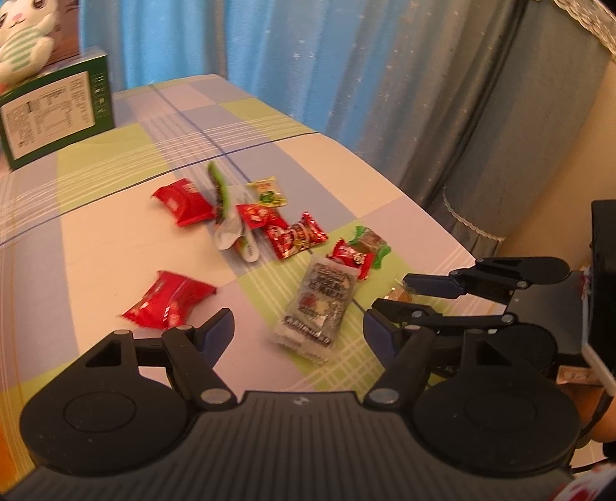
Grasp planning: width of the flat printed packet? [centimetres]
3.7
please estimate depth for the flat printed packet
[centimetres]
20.4
